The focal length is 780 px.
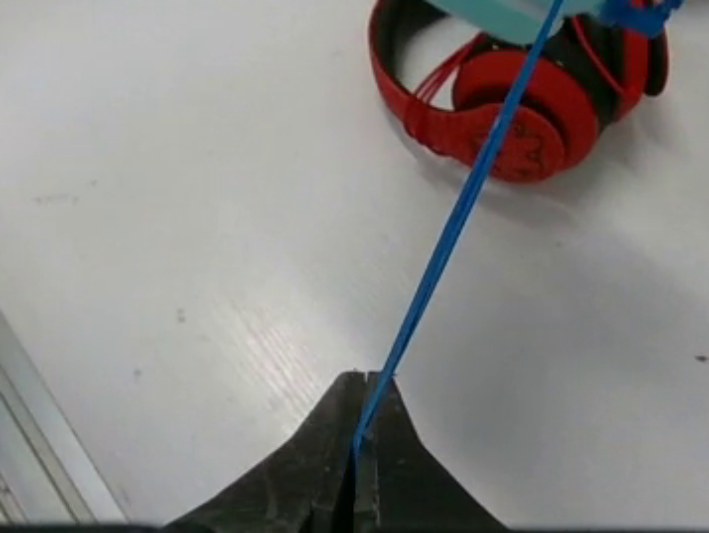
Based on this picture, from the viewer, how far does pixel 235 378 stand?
435mm

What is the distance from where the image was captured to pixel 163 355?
44.7 cm

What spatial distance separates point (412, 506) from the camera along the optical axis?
82mm

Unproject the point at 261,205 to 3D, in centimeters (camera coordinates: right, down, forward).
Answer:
(-5.7, -3.7, 48.7)

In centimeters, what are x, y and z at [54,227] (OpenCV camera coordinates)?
(-18.7, -2.4, 49.8)

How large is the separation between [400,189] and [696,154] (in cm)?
18.3

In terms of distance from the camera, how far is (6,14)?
0.596m

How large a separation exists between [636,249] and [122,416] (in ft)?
1.001

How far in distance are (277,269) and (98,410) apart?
0.127 m

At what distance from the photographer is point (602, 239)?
44.9cm

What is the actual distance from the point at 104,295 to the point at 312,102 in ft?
0.596

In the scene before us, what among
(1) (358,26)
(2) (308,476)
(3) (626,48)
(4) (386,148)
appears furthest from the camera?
(1) (358,26)

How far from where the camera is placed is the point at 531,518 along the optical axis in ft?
1.246

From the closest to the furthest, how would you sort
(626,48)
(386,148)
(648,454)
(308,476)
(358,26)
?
(308,476), (648,454), (626,48), (386,148), (358,26)

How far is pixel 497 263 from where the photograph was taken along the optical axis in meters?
0.449

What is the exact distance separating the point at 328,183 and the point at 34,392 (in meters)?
0.210

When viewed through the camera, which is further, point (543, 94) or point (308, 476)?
point (543, 94)

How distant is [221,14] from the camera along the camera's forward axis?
0.571 metres

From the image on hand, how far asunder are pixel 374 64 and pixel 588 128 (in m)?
0.137

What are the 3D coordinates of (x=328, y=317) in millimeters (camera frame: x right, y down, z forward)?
(-14, 29, 445)

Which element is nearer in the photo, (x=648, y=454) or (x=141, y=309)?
(x=648, y=454)

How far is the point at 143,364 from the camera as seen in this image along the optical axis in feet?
1.462

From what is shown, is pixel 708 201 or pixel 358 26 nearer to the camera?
pixel 708 201
